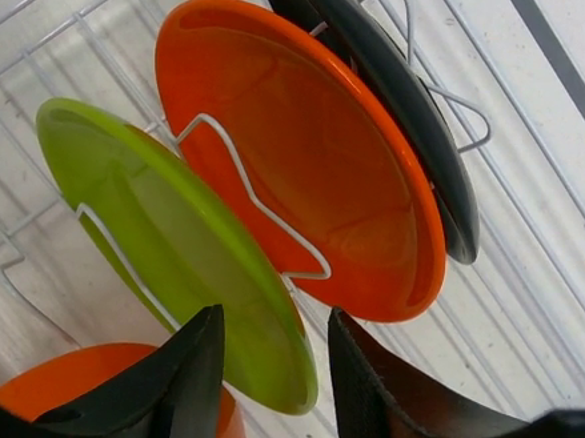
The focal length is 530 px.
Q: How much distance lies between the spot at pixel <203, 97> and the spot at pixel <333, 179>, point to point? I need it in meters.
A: The distance is about 0.068 meters.
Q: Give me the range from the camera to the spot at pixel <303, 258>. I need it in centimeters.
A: About 24.0 centimeters.
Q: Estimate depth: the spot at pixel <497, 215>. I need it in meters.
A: It's about 0.324 meters away.
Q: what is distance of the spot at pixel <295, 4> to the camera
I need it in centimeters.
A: Estimated at 18.8 centimeters.
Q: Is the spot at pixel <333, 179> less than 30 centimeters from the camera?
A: Yep.
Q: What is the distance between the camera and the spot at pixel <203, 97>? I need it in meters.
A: Estimated at 0.223 meters.
